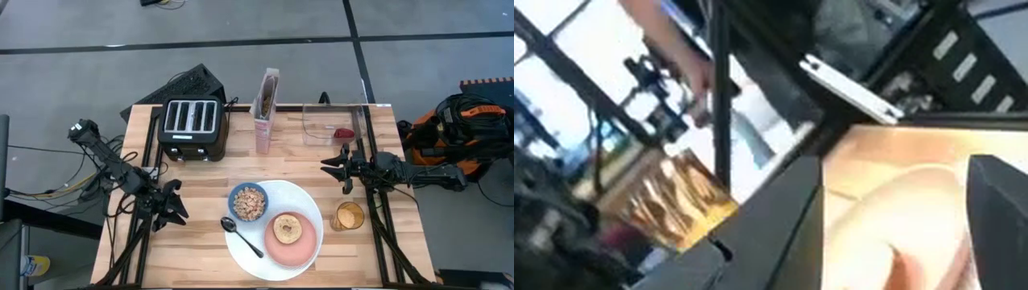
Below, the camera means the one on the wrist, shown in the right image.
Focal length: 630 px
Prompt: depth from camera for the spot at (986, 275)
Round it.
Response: 4 in.

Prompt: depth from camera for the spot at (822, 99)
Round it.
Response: 34 in.

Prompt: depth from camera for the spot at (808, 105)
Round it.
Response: 34 in.

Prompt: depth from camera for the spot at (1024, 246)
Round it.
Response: 3 in.

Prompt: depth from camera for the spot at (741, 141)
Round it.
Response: 32 in.

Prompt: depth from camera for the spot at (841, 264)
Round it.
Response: 22 in.

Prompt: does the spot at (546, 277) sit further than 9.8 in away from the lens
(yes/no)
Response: Yes.

